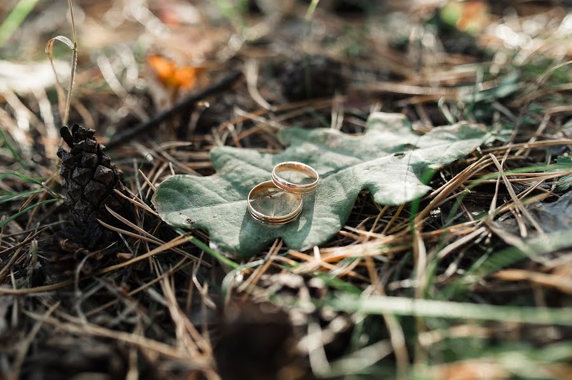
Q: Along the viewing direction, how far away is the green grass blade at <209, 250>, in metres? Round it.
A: about 0.18 metres
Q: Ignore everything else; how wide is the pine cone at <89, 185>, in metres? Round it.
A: about 0.02 metres
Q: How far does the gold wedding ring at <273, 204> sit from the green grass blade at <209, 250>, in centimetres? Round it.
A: about 4 centimetres
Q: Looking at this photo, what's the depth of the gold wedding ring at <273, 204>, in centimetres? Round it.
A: about 21 centimetres
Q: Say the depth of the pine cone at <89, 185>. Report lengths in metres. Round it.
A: about 0.19 metres
